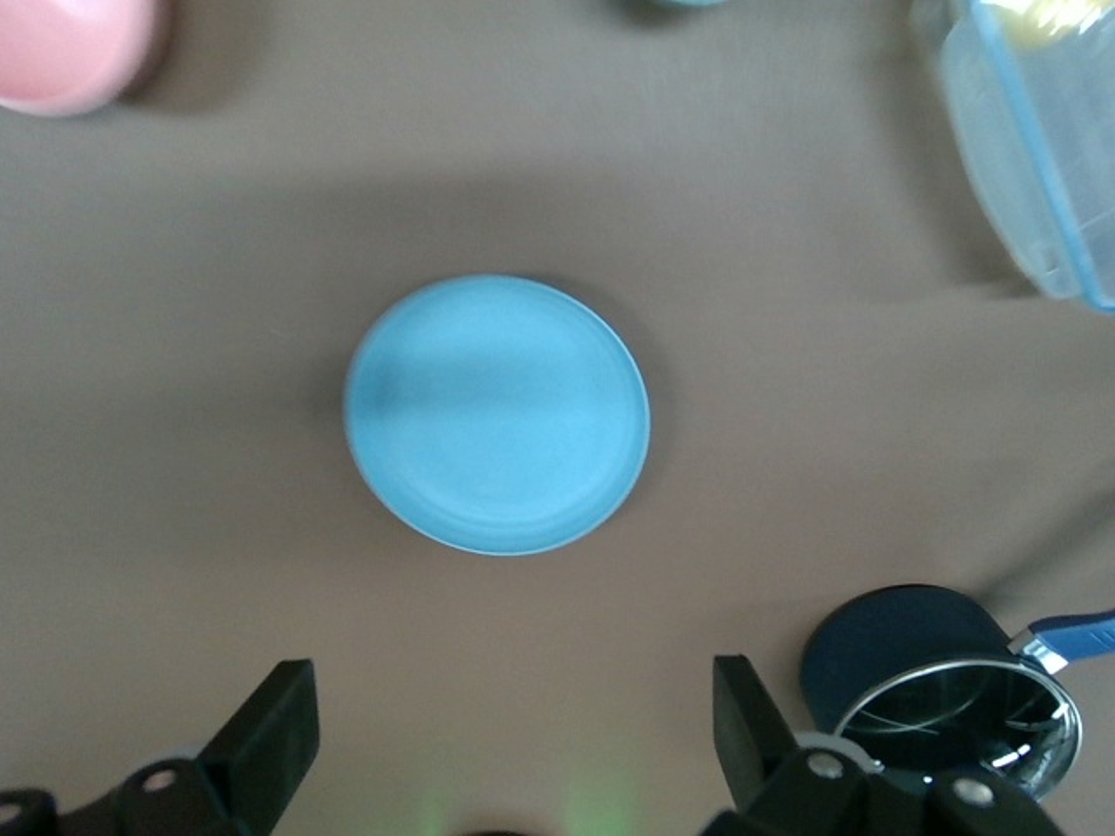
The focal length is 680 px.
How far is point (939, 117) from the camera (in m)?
0.390
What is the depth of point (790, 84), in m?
0.386
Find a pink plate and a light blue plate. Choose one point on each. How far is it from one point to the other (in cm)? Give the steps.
Pink plate: pixel (72, 53), depth ≈ 37.9 cm
Light blue plate: pixel (497, 410), depth ≈ 46.6 cm
Offset across the image ≈ 30.8 cm
Depth offset = 46.6 - 37.9 = 8.7 cm
Distance = √(offset across the image² + depth offset²) = √(30.8² + 8.7²) = 32.0 cm
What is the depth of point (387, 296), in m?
0.441
